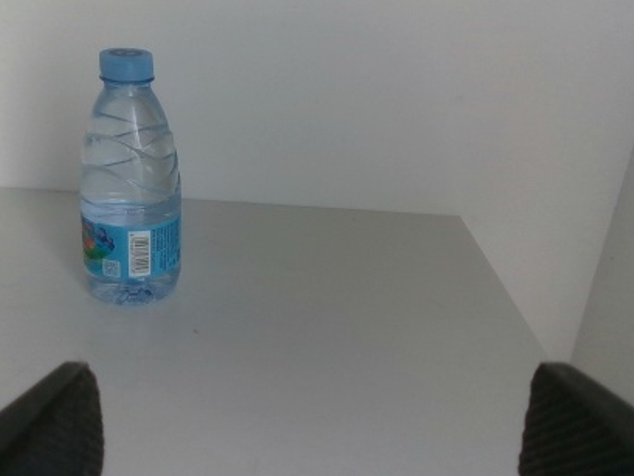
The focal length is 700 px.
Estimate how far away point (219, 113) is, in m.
0.64
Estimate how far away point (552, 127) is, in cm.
64.4
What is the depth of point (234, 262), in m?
0.56
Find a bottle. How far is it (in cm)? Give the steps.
Pixel: (130, 180)
Edges: (130, 48), (130, 304)
Size in the image = 304 − 48 = 256 px
Real size ≈ 17.2 cm
Distance = focal length × real size / size in the image = 700 × 17.2 / 256 = 47.0 cm
